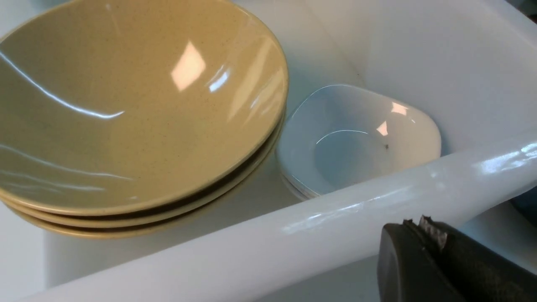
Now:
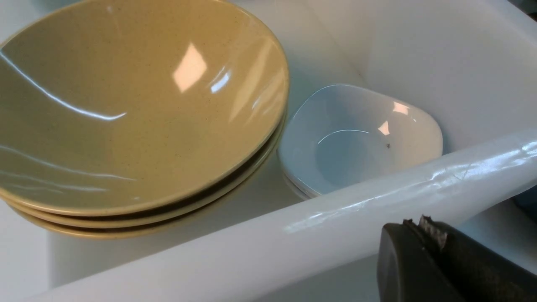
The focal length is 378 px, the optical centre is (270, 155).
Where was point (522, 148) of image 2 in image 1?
[521, 150]
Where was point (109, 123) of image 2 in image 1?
[106, 121]
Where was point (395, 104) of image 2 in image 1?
[393, 104]
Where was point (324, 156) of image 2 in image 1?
[323, 156]
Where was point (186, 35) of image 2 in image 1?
[185, 33]
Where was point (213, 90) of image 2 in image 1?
[211, 89]
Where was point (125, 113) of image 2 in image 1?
[122, 111]
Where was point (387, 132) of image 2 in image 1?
[385, 133]
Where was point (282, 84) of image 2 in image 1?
[281, 84]
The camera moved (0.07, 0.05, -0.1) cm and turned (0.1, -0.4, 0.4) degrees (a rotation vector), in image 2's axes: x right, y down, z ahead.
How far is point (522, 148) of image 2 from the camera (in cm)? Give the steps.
Same point in image 1: (521, 150)
Lens distortion: small
With the camera's turn undone = (521, 150) rotated by (-0.1, 0.4, -0.4) degrees = (525, 149)
Parallax in x = 525 - 522 = 3 px, too small to triangulate
Depth ≈ 17.6 cm
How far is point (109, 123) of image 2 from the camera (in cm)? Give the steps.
Same point in image 1: (106, 121)
Lens distortion: small
With the camera's turn undone = (106, 121) rotated by (-0.1, 0.4, -0.4) degrees = (109, 123)
Parallax in x = 109 - 109 = 0 px, too small to triangulate
Depth ≈ 32.5 cm
